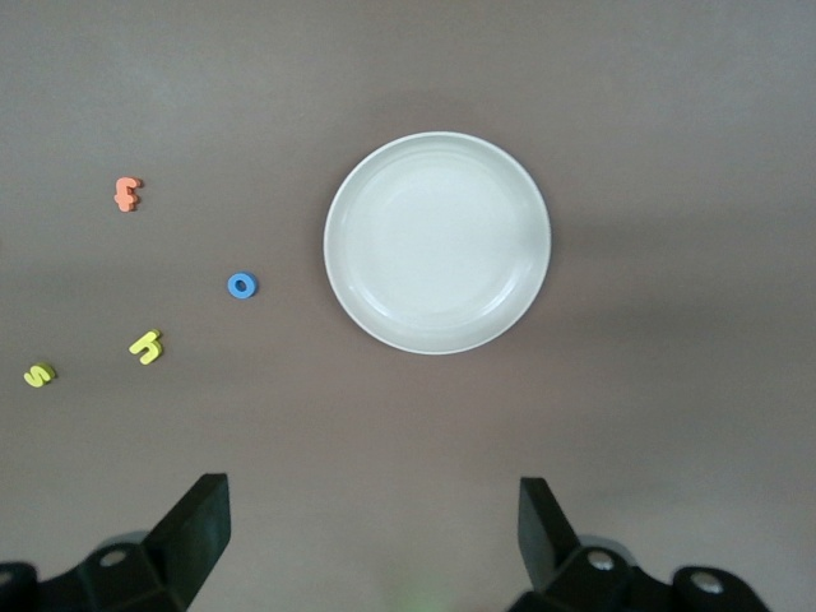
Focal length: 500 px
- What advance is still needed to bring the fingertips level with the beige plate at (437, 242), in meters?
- About 0.298 meters.
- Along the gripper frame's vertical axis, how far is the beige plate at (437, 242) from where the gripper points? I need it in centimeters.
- Up by 8.5 centimeters.
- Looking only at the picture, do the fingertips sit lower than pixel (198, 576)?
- No.
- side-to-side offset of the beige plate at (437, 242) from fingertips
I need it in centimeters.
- Right by 3.8 centimeters.
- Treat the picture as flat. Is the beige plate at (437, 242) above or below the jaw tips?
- Above.
